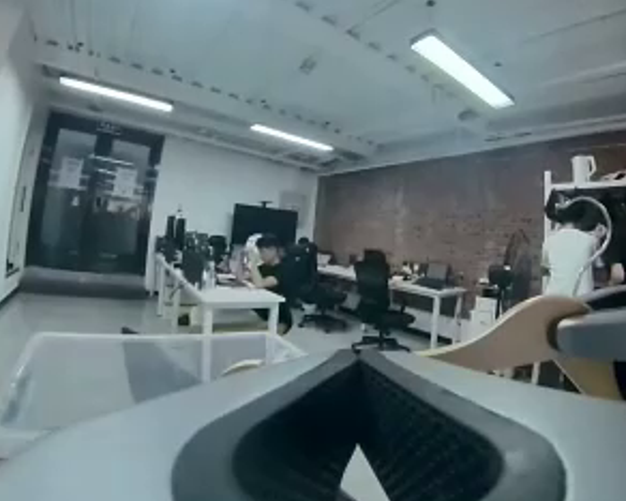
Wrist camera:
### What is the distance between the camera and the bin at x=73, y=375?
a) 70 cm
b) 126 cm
a

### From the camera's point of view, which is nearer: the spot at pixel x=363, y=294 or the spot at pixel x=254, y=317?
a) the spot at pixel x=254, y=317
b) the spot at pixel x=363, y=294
a

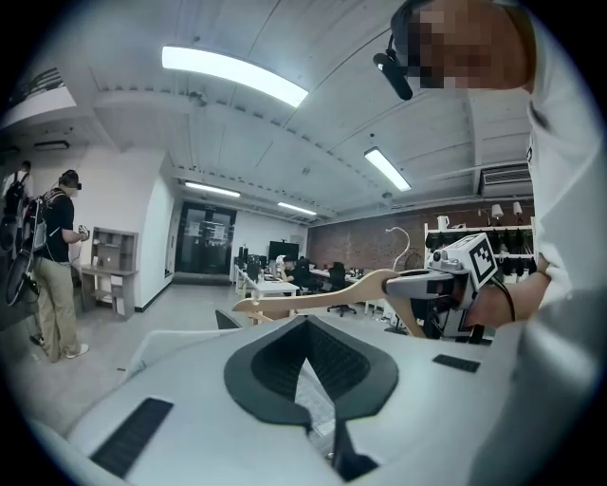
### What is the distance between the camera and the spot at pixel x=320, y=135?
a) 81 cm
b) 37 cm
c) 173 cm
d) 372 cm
c

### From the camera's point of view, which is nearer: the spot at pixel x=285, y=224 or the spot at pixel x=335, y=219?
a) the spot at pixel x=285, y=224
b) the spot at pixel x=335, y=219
b

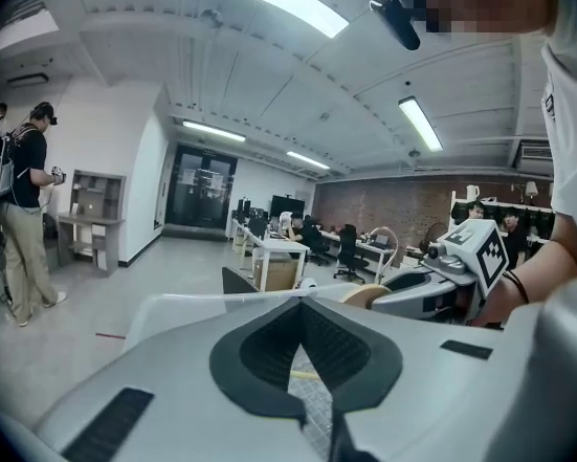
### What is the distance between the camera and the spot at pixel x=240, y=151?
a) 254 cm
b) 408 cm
b

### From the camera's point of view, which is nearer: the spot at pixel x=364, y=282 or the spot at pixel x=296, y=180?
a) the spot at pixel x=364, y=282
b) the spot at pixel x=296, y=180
a

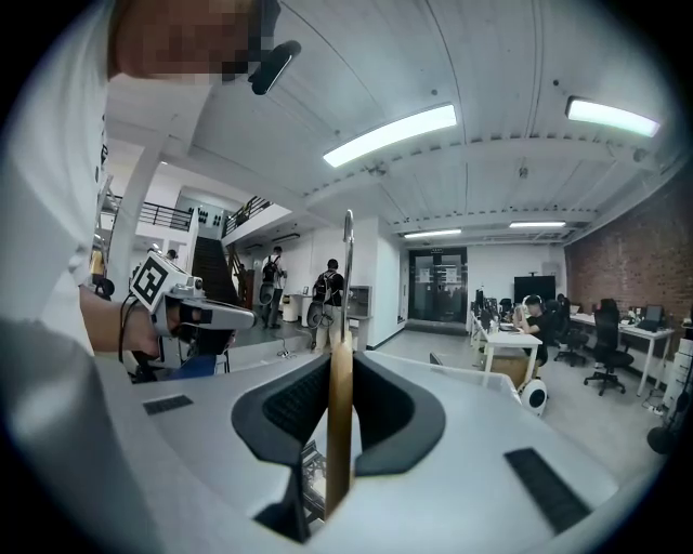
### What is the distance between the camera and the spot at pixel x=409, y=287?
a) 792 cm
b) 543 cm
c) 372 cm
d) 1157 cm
b

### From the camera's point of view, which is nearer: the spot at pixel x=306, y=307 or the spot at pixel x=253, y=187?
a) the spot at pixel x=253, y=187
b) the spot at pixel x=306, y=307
a

